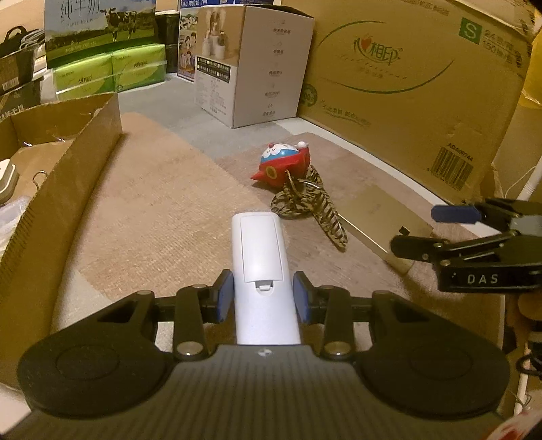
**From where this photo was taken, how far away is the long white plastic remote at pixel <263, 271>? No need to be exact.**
152 millimetres

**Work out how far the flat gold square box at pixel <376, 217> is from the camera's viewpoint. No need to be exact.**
239 millimetres

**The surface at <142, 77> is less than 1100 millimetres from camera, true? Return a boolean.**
true

